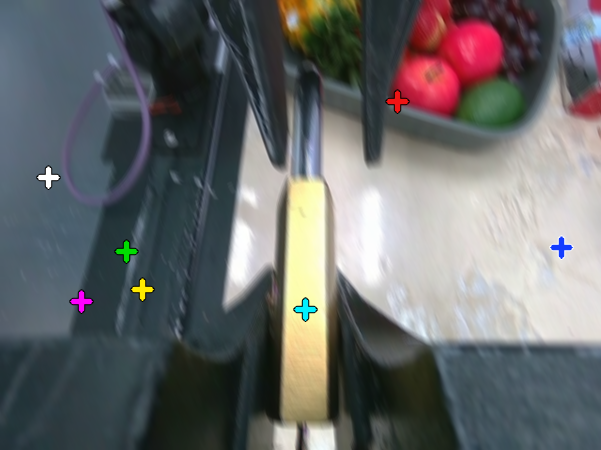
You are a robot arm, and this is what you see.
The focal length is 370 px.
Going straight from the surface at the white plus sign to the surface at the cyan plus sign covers 47.1cm.
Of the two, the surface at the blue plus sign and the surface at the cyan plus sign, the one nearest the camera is the surface at the cyan plus sign.
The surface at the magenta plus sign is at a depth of 38.2cm.
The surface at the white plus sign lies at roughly 43.4cm from the camera.
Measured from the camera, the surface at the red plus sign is 41.4cm away.
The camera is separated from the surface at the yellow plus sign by 38.9cm.
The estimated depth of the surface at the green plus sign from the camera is 40.1cm.
